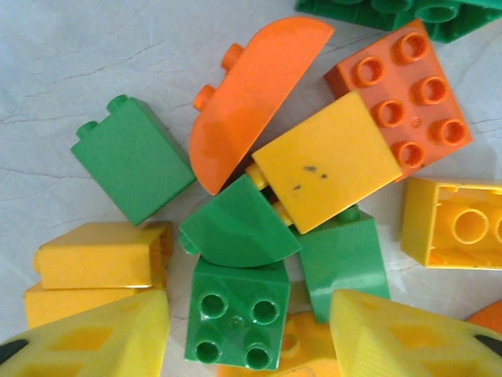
Input: Which is safer from a crop that removes the bottom part of the photo, the green quarter-round brick at pixel (235, 232) or the green square brick at pixel (235, 314)?
Output: The green quarter-round brick.
Input: Scanning the photo from top to bottom, which of the green tall brick at pixel (133, 161) or the green square brick at pixel (235, 314) would you reach first?
Output: The green tall brick.
Input: If things can only be pushed rightward in the camera's view, which of the yellow brick at pixel (328, 161) or the green square brick at pixel (235, 314) should be pushed to widen the gap between them?
Output: The yellow brick.
Input: With the camera held level facing north, which way from centre lies the green tall brick at pixel (133, 161), east or west?
Output: West.
Input: Swinging the camera left or right would put the green tall brick at pixel (133, 161) farther from the centre of view. Which is it?
Output: Right.
Input: If you edit the photo so the yellow brick at pixel (328, 161) and the green quarter-round brick at pixel (235, 232) trade places, would the green quarter-round brick at pixel (235, 232) then be on the right or left of the yellow brick at pixel (328, 161)?
Output: Right.
